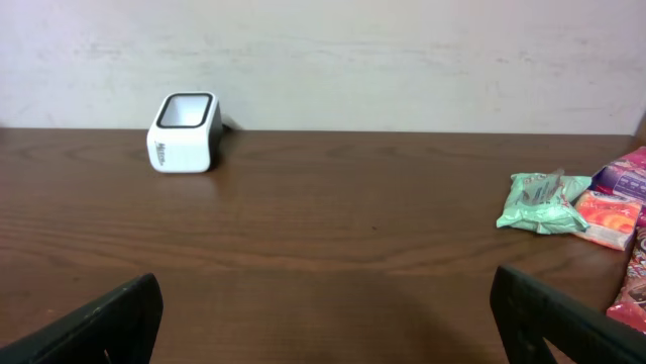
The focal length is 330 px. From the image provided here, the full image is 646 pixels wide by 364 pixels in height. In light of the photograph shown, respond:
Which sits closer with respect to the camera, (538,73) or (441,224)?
(441,224)

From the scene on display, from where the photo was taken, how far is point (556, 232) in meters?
0.348

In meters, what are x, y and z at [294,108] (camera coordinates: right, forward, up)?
(-0.047, 0.597, 0.131)

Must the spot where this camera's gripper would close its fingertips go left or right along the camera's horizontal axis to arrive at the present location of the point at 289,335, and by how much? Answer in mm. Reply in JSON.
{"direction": "left", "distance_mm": 25}

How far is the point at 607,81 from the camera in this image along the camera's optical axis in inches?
21.69

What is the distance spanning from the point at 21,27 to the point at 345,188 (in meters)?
0.607

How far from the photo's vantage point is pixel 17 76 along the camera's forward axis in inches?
23.29

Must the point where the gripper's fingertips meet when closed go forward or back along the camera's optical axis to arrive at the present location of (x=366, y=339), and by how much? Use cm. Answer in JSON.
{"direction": "forward", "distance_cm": 16.4}

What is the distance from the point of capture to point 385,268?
1.060ft

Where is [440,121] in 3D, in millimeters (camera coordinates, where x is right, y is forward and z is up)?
(221, 599, 108)

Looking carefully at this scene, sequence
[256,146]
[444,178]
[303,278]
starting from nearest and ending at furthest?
[303,278] → [444,178] → [256,146]

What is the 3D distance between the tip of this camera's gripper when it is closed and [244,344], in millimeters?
195

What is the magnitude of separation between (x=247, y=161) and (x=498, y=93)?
0.445 meters

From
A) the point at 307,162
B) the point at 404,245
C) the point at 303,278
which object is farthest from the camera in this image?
the point at 307,162

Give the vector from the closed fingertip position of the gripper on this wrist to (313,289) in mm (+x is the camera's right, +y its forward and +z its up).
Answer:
(-6, 207, -65)

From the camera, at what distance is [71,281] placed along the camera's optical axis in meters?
0.310

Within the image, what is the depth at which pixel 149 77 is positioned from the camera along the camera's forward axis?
0.584 metres

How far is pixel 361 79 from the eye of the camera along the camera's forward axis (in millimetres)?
565

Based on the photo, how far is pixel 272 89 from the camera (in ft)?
1.906

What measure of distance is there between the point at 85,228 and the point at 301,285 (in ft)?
0.882

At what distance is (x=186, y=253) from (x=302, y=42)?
0.377 meters

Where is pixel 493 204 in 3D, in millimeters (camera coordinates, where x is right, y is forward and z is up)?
(219, 413, -30)

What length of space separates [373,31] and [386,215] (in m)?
0.309

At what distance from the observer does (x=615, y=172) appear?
38.8 centimetres

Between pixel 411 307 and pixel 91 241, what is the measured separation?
0.342m

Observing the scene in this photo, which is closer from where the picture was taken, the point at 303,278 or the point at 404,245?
the point at 303,278
